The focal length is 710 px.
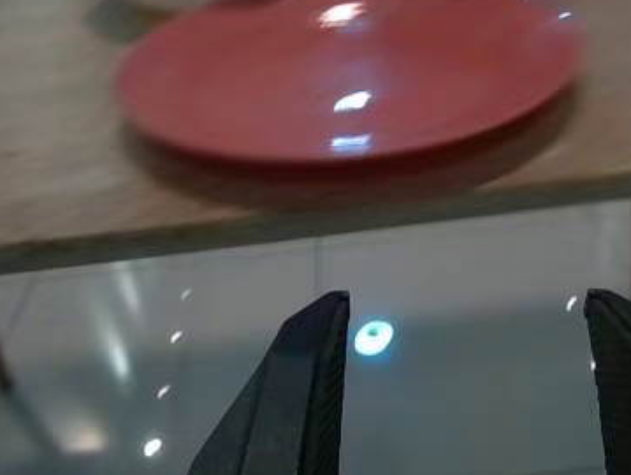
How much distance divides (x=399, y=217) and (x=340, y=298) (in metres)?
0.16

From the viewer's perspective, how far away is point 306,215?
256mm

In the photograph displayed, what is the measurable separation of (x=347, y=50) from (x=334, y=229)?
0.14 metres

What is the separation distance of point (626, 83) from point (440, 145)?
0.367 feet

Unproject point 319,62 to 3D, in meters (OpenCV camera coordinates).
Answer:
(0.002, -0.088, 0.355)

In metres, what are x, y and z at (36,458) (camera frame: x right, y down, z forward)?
(-0.399, 0.317, 1.070)

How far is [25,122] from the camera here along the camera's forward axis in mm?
344

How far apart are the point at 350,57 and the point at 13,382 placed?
3.398 feet

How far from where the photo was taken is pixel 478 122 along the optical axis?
0.27 m

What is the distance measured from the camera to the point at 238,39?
374 millimetres

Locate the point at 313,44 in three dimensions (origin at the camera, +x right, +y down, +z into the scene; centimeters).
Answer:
(0.0, -10.2, 37.3)

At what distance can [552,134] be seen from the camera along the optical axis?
275 millimetres

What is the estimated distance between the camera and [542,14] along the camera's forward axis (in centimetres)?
33.7

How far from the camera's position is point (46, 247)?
10.50 inches

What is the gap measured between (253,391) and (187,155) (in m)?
0.22

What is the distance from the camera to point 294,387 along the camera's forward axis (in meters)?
0.08

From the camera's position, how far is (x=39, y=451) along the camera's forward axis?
1.08 m
